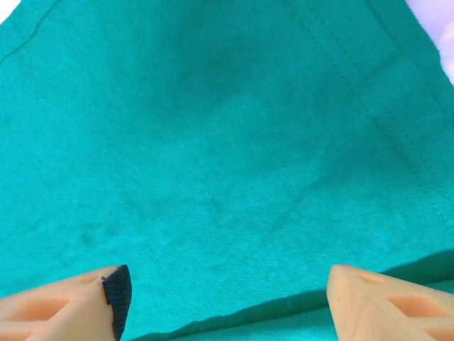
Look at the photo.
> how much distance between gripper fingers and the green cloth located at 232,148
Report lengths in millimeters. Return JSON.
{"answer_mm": 63}
